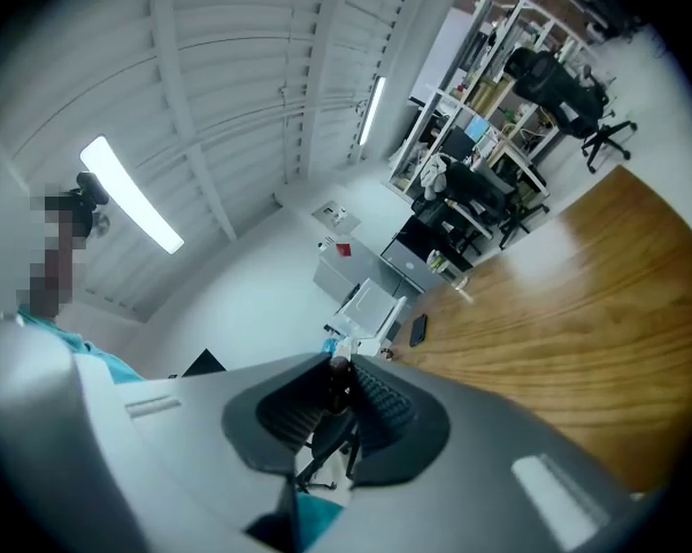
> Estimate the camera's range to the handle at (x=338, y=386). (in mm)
Around 97 mm
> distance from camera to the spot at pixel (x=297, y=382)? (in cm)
Around 7.2 cm
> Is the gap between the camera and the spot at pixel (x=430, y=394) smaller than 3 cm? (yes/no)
No
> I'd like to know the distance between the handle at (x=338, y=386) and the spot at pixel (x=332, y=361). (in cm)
Around 1.7 cm
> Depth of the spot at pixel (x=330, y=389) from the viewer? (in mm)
Around 98 mm
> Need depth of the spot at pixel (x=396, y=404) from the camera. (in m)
Around 0.065 m
